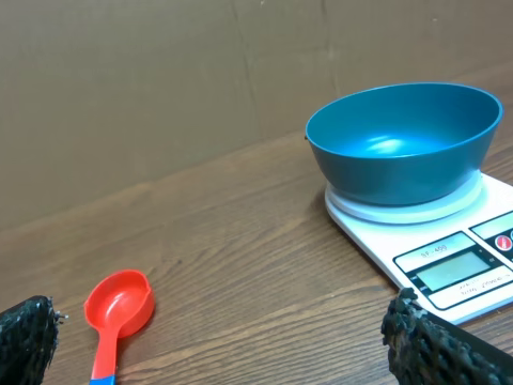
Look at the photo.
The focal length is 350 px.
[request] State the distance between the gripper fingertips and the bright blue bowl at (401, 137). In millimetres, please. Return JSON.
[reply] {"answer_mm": 381}
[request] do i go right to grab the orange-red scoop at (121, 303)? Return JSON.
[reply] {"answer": false}
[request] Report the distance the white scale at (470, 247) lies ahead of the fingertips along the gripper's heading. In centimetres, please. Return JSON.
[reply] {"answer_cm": 15.9}
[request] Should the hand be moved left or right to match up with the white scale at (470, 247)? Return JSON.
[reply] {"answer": "right"}
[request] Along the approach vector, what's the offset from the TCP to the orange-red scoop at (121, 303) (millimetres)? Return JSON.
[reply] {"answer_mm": 191}
